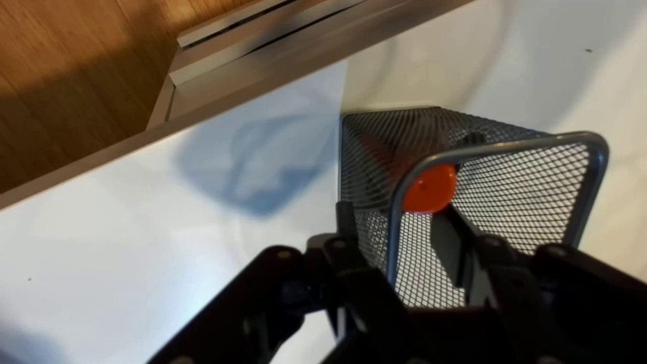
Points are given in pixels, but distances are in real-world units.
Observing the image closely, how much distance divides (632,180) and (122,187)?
41.3 cm

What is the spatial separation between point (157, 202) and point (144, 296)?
70mm

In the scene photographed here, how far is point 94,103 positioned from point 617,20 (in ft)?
3.175

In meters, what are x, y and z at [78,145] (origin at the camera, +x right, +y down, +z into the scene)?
(-0.599, -0.094, 0.899)

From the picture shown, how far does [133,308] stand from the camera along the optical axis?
9.74 inches

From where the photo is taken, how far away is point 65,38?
79.9 cm

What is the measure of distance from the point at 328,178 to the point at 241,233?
0.225ft

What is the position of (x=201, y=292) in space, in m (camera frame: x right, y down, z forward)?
(-0.086, 0.076, 0.257)

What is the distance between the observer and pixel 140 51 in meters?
0.851

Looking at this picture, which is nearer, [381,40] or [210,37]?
[381,40]

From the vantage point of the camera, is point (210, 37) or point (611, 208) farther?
point (210, 37)

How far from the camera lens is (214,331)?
0.087 meters

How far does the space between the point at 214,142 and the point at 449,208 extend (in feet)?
0.447

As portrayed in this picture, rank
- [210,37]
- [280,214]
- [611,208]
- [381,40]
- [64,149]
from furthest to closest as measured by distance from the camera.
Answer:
[64,149] > [210,37] > [611,208] > [280,214] > [381,40]

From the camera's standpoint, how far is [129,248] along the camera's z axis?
0.751 ft

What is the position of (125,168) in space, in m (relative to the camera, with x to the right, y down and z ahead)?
(-0.113, -0.009, 0.209)

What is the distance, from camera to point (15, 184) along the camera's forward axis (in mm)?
895

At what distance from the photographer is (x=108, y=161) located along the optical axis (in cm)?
20.7

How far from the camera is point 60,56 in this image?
0.811 m

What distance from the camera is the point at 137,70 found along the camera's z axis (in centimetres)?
86.6

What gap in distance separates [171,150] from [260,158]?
0.051 metres

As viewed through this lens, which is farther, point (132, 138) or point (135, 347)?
point (135, 347)

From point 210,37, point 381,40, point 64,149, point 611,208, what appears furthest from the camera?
point 64,149
